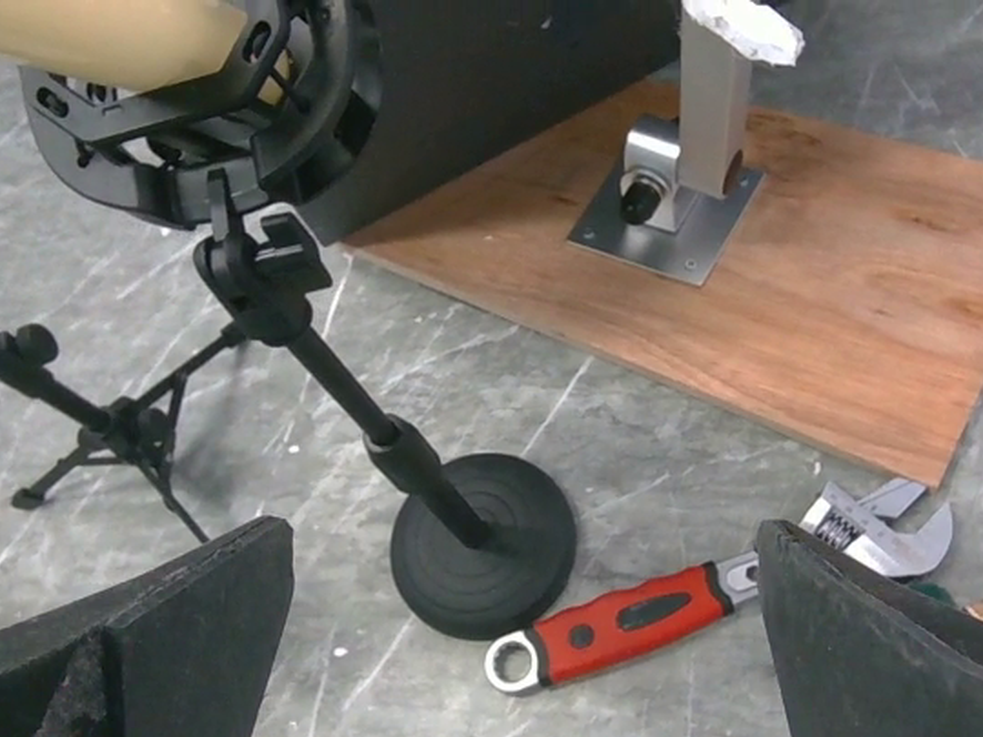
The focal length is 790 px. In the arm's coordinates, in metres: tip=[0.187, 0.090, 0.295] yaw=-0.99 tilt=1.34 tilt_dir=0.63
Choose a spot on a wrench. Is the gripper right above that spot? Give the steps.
Wrench: pixel (634, 619)
Spot straight below the gripper: (666, 716)
Gap right in the image ≈ -0.012 m
Gap up in the image ≈ 0.047 m
Image right, in the arm's axes = (cos(yaw), sin(yaw)) = (cos(-0.99), sin(-0.99)) = (0.549, -0.836)
Image up, in the arm's axes = (-sin(yaw), cos(yaw)) = (0.836, 0.549)
Move = gap right × image right + gap up × image up = -0.012 × (0.549, -0.836) + 0.047 × (0.836, 0.549) = (0.033, 0.036) m
New position = tip + move = (0.187, 0.090) + (0.033, 0.036) = (0.220, 0.126) m
Distance to move = √(0.033² + 0.036²) = 0.049 m
Lined up (within 0.02 m)? 0.049 ≥ 0.02, so no
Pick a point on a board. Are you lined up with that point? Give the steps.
Board: pixel (838, 335)
Spot straight below the gripper: (666, 716)
Gap right in the image ≈ 0.116 m
Gap up in the image ≈ 0.207 m
Image right, in the arm's axes = (cos(yaw), sin(yaw)) = (cos(-0.99), sin(-0.99)) = (0.549, -0.836)
Image up, in the arm's axes = (-sin(yaw), cos(yaw)) = (0.836, 0.549)
Move = gap right × image right + gap up × image up = 0.116 × (0.549, -0.836) + 0.207 × (0.836, 0.549) = (0.237, 0.017) m
New position = tip + move = (0.187, 0.090) + (0.237, 0.017) = (0.424, 0.107) m
Distance to move = √(0.237² + 0.017²) = 0.238 m
Lined up (within 0.02 m)? 0.238 ≥ 0.02, so no
